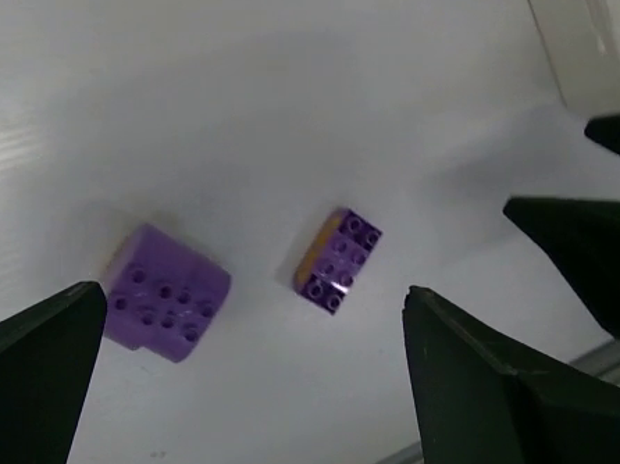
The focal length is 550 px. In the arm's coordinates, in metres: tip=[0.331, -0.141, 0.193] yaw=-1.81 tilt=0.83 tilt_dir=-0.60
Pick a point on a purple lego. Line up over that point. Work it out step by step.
Purple lego: at (166, 291)
Where the gripper would land: (156, 235)
Error right in the picture ≈ 0.004 m
Error up in the picture ≈ -0.028 m
Picture right, in the arm's axes = (cos(yaw), sin(yaw)) = (cos(-1.81), sin(-1.81)) = (-0.237, -0.972)
Picture up, in the arm's axes = (-sin(yaw), cos(yaw)) = (0.972, -0.237)
Move = error right · picture right + error up · picture up = 0.004 · (-0.237, -0.972) + (-0.028) · (0.972, -0.237) = (-0.028, 0.003) m
New position = tip + move = (0.331, -0.141) + (-0.028, 0.003) = (0.303, -0.138) m
Distance to move = √((-0.028)² + 0.003²) = 0.028 m
Already lined up (within 0.02 m)? 0.028 ≥ 0.02, so no
